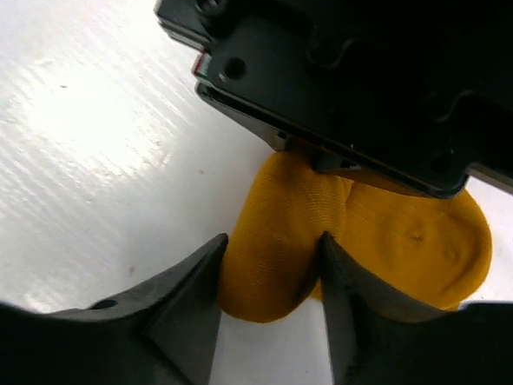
Operator: fingers to the mustard-orange ribbed fabric sock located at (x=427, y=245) how far
Use meters. Digits only.
Robot: 0.089
